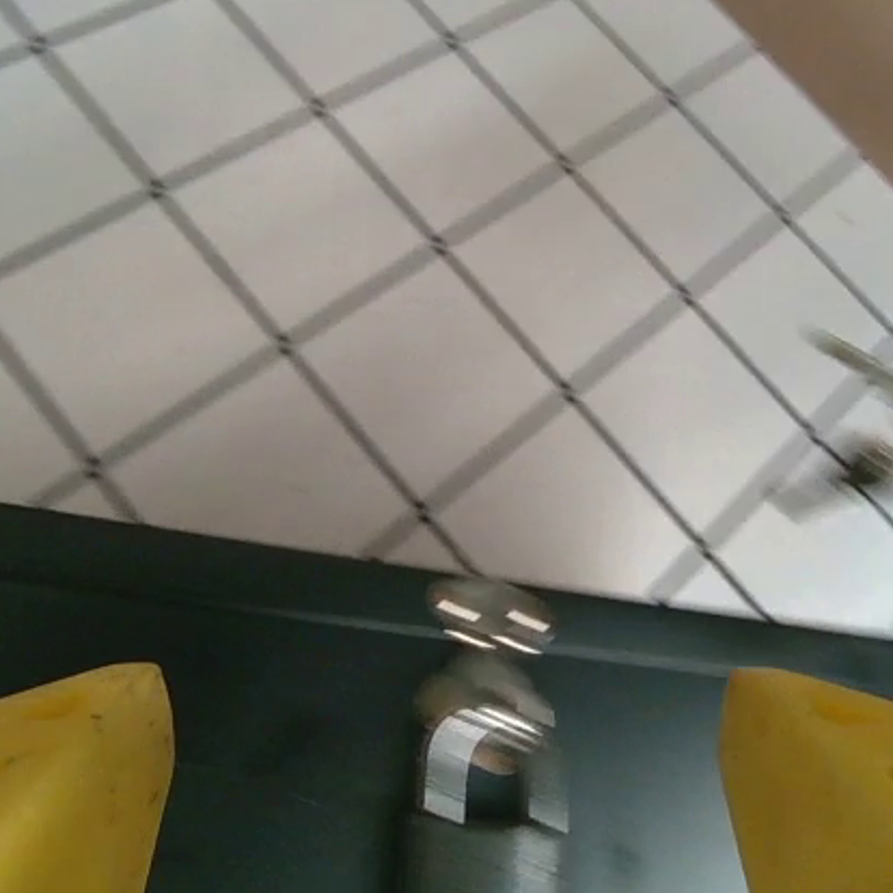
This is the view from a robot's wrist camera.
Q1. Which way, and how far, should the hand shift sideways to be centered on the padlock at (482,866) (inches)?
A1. Right: 0.3 in

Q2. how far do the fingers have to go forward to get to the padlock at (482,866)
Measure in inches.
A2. 1.6 in

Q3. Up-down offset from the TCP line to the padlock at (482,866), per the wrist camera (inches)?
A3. Down: 3.3 in

